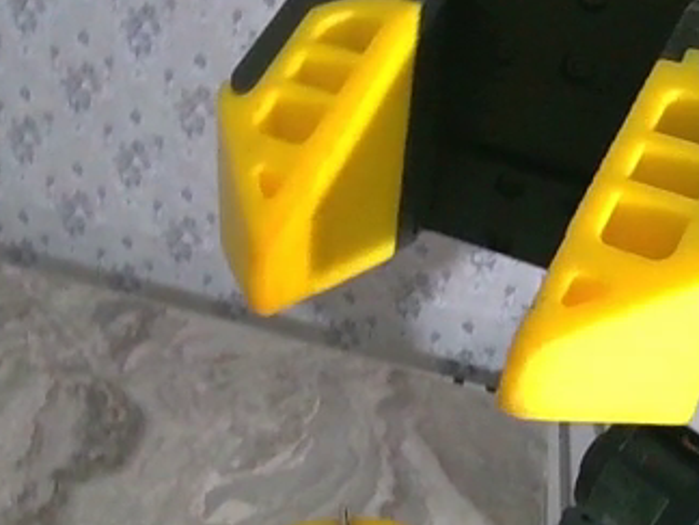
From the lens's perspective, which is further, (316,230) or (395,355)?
(395,355)

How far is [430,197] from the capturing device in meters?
0.199

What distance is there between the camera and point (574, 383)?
12.0 cm

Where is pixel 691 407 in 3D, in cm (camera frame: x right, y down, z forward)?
(5.2, 2.2, 13.1)

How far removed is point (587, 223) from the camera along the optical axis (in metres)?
0.124

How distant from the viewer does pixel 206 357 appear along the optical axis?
0.704m

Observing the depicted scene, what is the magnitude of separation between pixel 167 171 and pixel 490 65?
66.8 cm

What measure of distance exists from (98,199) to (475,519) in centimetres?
48.7

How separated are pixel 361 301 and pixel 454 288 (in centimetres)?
9.0

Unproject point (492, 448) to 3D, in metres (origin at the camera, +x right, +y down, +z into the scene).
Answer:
(0.110, 0.143, 0.657)

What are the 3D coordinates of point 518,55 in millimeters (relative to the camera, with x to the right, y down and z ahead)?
(35, -43, 175)

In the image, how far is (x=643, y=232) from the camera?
0.126 m

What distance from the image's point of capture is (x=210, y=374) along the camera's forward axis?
0.681 metres

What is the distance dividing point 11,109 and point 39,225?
4.79 inches

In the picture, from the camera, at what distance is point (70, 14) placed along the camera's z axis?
2.534 ft

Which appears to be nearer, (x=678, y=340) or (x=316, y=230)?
(x=678, y=340)

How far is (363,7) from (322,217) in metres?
0.043

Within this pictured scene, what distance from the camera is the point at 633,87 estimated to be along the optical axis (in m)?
0.167

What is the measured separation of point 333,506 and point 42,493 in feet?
0.615

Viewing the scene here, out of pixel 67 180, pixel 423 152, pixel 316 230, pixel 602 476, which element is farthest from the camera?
pixel 67 180

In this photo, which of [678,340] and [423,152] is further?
[423,152]

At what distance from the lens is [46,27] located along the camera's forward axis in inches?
30.79

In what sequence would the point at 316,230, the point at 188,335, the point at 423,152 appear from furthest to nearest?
the point at 188,335
the point at 423,152
the point at 316,230
